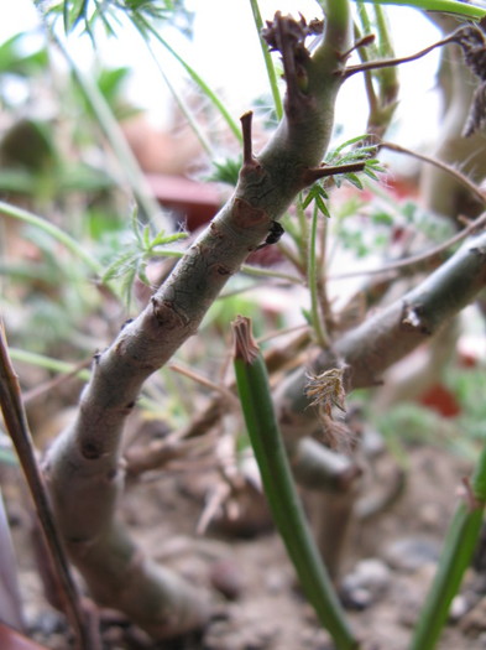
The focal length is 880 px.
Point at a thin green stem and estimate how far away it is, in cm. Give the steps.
Pixel: (315, 284)
Edge pixels: (314, 201), (320, 347)
Apparent span = sqrt((320 - 314)^2 + (347 - 201)^2) = 146 px
Real span ≈ 3.7 cm
Distance = focal length * real span / apparent span = 880 * 3.7 / 146 = 22.3 cm
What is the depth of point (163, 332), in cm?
18.7
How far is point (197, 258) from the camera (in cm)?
18.1
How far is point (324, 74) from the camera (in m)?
0.17
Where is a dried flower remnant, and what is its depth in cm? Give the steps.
Pixel: (292, 45)
Edge pixels: (286, 16), (301, 91)
Apparent span = sqrt((301 - 286)^2 + (91 - 16)^2) = 76 px
Real span ≈ 1.4 cm
Distance = focal length * real span / apparent span = 880 * 1.4 / 76 = 16.2 cm
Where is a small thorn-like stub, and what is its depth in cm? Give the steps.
Pixel: (330, 171)
Edge pixels: (303, 177), (365, 164)
Apparent span = sqrt((365 - 303)^2 + (177 - 164)^2) = 63 px
Real span ≈ 1.2 cm
Distance = focal length * real span / apparent span = 880 * 1.2 / 63 = 16.8 cm
